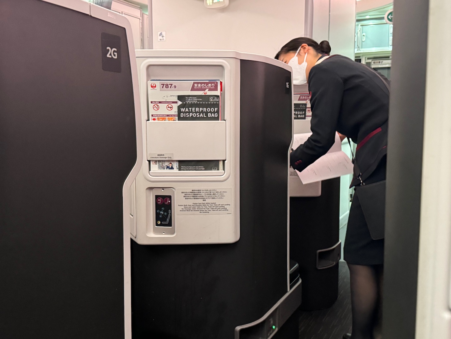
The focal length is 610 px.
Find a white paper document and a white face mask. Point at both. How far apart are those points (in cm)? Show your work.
White paper document: pixel (324, 162), depth ≈ 261.4 cm
White face mask: pixel (298, 69), depth ≈ 272.7 cm
Difference across the image ≈ 42.8 cm
Depth difference = 272.7 - 261.4 = 11.3 cm
Straight-line distance = √(difference across the image² + depth difference²) = √(42.8² + 11.3²) = 44.3 cm
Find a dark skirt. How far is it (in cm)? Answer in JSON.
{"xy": [360, 229], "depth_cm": 226.5}
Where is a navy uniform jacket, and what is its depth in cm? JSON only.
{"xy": [346, 114], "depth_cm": 230.5}
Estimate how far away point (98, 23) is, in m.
1.568
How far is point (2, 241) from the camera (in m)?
1.436
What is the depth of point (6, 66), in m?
1.421
